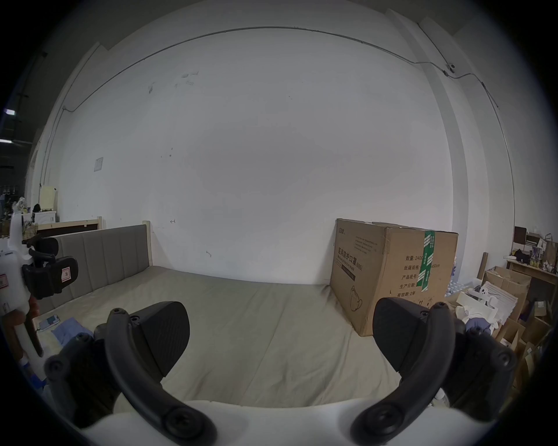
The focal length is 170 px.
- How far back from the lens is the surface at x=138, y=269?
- Maybe 96.7 centimetres.
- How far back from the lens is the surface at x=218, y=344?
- Maybe 49.2 centimetres.
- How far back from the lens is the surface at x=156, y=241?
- Maybe 116.3 centimetres.
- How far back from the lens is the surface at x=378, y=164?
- Maybe 110.8 centimetres.
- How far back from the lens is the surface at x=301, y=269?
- Maybe 117.4 centimetres.
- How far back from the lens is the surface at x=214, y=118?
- Maybe 109.4 centimetres.
